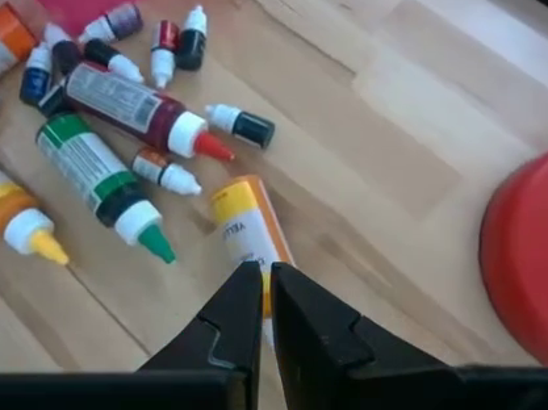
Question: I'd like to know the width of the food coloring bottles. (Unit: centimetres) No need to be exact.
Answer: 3

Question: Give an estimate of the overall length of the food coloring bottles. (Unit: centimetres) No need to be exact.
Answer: 12

